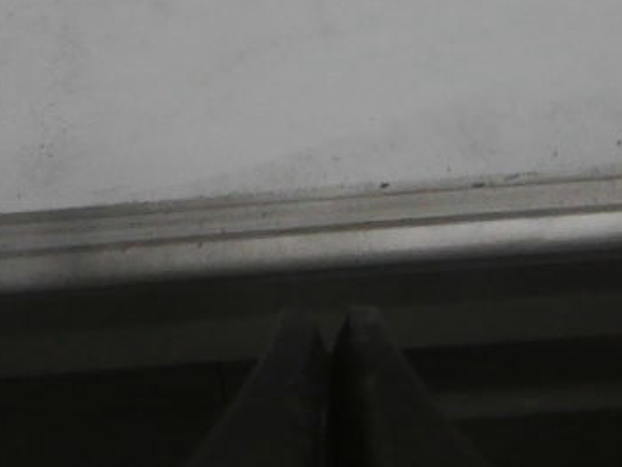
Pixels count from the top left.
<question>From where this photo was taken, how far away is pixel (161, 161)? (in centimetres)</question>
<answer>Close to 20.8 centimetres.</answer>
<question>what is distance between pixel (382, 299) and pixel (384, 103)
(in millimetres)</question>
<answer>Close to 46 millimetres.</answer>
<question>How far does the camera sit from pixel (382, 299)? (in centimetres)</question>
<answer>It's 19.8 centimetres away.</answer>
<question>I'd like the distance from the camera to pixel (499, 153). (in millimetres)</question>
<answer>That's 200 millimetres.</answer>
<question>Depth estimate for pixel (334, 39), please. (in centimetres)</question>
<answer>20.6 centimetres, roughly.</answer>
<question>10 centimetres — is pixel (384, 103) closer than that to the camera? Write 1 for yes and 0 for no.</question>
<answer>0</answer>
